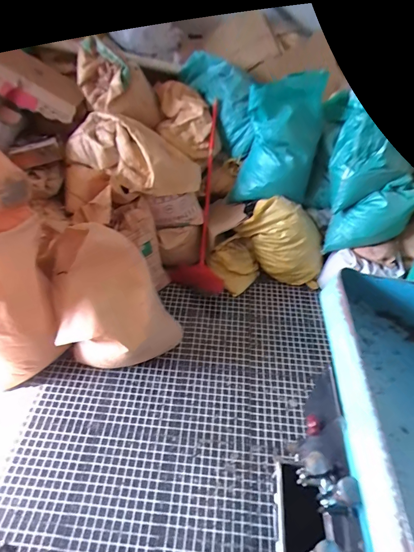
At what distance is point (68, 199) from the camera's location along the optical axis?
5.244 feet

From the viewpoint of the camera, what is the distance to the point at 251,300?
66.71 inches

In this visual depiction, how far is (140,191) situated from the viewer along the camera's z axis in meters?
1.455

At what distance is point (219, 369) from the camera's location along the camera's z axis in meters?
1.424

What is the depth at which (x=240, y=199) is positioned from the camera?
5.319 ft

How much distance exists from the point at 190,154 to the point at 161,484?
1.478 m

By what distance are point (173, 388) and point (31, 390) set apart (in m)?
0.603

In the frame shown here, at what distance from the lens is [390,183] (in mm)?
1411

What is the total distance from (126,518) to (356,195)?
5.141 feet

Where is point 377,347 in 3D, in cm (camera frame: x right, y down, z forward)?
(25.7, 10.8, 47.8)

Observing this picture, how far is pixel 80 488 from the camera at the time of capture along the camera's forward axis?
3.609 feet

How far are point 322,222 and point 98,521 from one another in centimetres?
160.9

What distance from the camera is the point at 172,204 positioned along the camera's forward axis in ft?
5.001

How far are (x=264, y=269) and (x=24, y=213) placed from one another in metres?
1.163

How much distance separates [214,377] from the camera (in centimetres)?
140.2

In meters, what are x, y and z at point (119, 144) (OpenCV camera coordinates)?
(-0.396, -0.596, 1.437)

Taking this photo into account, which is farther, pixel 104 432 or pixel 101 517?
pixel 104 432

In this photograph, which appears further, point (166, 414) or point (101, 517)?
point (166, 414)

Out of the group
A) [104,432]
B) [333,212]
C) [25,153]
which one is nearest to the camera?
[104,432]

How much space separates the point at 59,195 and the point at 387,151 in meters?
1.516

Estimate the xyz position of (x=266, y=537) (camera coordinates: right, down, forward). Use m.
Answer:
(0.192, 0.841, 1.018)

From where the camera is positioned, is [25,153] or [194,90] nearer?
[25,153]

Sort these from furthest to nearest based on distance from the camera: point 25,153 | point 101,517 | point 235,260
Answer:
point 235,260, point 25,153, point 101,517
